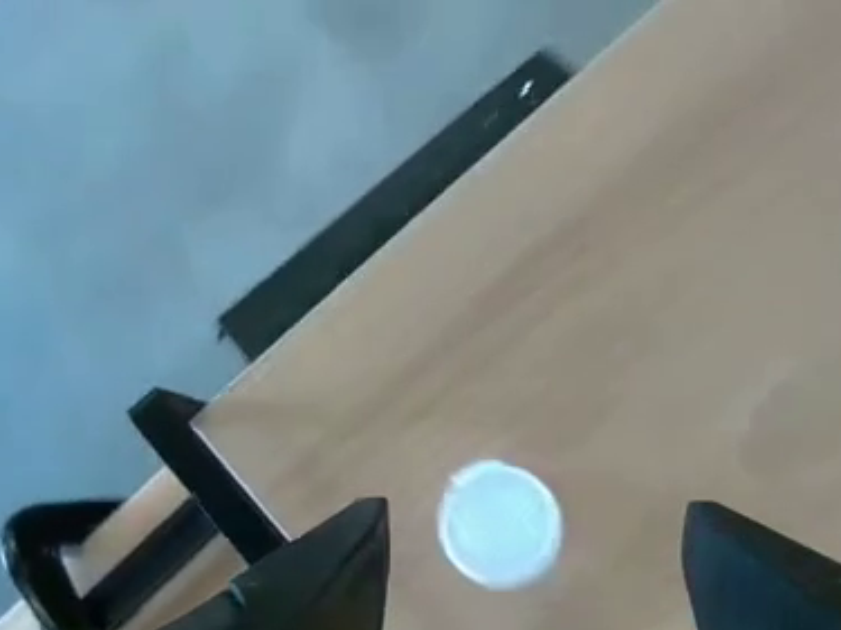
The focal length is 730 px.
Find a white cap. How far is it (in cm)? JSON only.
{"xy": [503, 527], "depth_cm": 22.1}
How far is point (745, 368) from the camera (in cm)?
22.4
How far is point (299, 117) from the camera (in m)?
1.33
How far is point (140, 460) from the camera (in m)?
1.29
